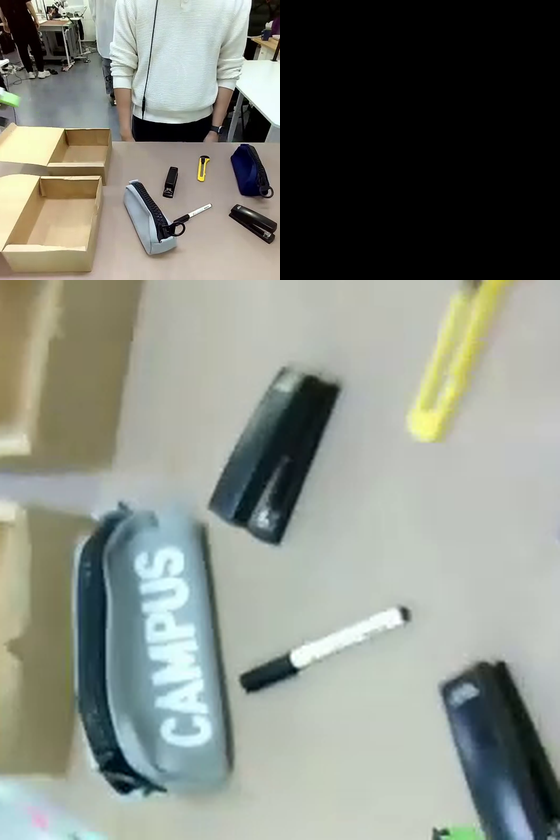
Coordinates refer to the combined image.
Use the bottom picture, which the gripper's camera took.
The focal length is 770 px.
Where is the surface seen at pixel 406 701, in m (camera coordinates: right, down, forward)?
(0.078, 0.084, 0.456)

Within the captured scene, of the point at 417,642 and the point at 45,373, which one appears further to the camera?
the point at 45,373

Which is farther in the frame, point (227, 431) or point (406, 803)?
point (227, 431)

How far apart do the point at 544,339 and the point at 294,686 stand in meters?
0.28

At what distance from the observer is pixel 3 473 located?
82.2 cm

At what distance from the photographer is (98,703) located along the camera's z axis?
508 millimetres

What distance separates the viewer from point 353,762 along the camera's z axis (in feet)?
1.55

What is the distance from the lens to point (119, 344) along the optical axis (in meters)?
0.68

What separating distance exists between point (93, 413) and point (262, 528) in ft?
0.75

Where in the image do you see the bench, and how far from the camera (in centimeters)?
[400, 551], 47.6 centimeters

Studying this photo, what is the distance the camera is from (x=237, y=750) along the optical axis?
0.54 m

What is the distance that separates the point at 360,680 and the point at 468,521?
121 millimetres

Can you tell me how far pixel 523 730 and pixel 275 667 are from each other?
0.18 meters

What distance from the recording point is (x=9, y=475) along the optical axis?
815mm

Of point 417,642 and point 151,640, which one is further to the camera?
point 151,640

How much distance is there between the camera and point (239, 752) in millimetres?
538

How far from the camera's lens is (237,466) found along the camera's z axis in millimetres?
512

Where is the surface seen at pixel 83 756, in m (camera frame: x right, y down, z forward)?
(-0.177, 0.177, 0.663)
